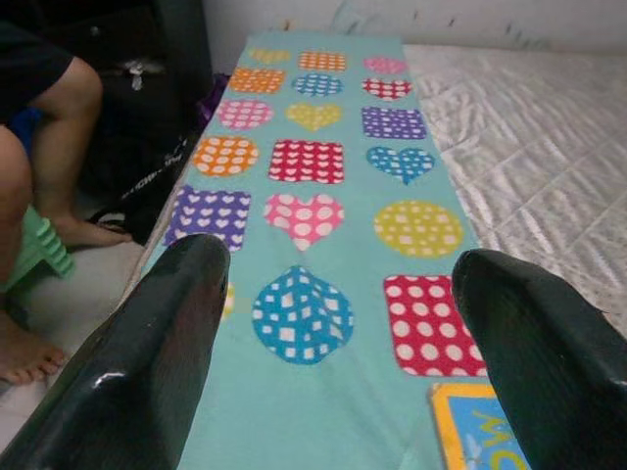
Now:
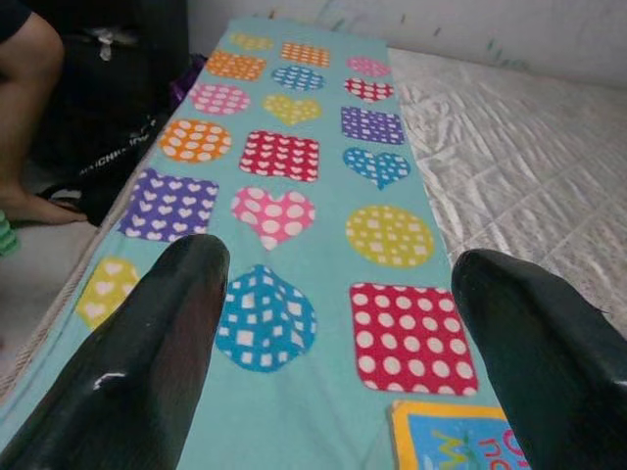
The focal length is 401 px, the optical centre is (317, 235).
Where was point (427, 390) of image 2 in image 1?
[465, 373]
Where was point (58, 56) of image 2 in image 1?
[98, 93]
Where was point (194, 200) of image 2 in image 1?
[229, 211]
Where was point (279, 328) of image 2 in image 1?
[318, 323]
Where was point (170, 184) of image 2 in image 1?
[206, 198]
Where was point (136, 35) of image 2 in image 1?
[163, 63]
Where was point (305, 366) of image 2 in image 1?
[345, 357]
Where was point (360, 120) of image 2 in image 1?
[380, 119]
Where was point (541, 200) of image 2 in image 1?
[572, 179]
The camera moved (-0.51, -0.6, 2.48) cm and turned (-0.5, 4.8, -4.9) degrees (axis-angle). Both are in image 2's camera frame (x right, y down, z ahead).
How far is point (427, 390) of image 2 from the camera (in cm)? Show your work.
Match in image 1: (465, 373)
Lens distortion: small
Corrected for the turn = (465, 373) rotated by (0.5, -4.8, 4.9) degrees = (416, 376)
Parallax in y = 376 - 390 = -14 px
Pixels from centre = 376 - 235 = 141 px
Depth = (focal length * move down - pixels from centre * move ahead) / parallax = (401 * (-0.6) - 141 * 2.48) / (-14) = (-240.6 - 349.68) / (-14) = -590.28 / (-14) = 42.2 cm
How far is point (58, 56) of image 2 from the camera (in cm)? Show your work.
Match in image 1: (98, 93)
Lens distortion: small
Corrected for the turn = (98, 93) rotated by (0.5, -4.8, 4.9) degrees = (65, 61)
Parallax in x = 65 - 58 = 7 px, too small to triangulate
Depth by eye ≈ 80.8 cm
